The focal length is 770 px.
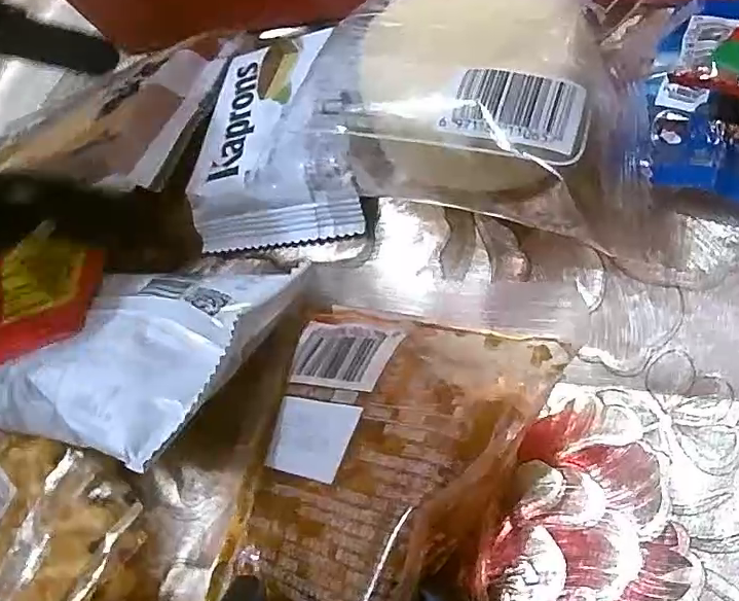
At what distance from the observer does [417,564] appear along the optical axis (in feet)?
0.415

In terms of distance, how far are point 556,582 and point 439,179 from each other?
93 millimetres

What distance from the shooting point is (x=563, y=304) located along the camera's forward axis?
176 mm

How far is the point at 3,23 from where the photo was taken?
263mm

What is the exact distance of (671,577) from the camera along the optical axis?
5.41 inches

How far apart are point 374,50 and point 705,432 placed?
0.389 ft

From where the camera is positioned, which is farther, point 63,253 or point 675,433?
point 63,253

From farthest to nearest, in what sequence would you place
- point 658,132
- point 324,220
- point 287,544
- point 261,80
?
point 261,80, point 324,220, point 658,132, point 287,544

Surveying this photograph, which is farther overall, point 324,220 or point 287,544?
point 324,220

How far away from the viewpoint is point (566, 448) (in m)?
0.160

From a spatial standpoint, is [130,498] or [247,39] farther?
[247,39]

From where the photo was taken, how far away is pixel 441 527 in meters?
0.129

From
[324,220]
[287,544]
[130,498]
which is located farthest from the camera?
[324,220]

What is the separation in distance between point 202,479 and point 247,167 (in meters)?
0.091

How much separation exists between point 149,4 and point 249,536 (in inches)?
9.35

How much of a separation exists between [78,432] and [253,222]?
8.1cm

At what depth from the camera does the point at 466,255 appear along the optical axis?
7.66 inches

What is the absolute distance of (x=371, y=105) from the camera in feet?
0.593

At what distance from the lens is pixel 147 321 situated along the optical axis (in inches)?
7.38

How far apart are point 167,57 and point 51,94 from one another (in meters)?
0.138

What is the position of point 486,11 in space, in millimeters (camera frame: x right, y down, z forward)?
(28, -69, 172)

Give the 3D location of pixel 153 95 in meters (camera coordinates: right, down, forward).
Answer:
(-0.070, -0.069, 0.241)

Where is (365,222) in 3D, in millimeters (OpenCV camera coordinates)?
(-1, -22, 214)
